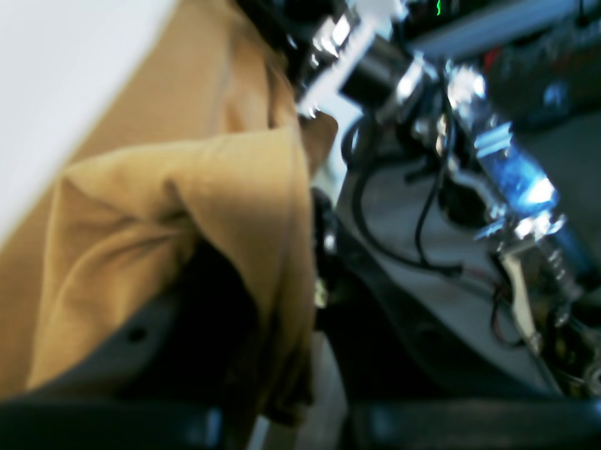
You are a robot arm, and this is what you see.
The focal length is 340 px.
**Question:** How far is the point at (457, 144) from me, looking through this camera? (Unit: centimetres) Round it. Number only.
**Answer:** 26

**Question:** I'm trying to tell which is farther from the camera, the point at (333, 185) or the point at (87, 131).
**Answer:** point at (333, 185)

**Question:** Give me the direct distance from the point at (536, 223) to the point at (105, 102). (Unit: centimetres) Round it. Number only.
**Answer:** 27

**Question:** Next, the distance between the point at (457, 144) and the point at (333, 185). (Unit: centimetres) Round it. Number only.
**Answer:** 15

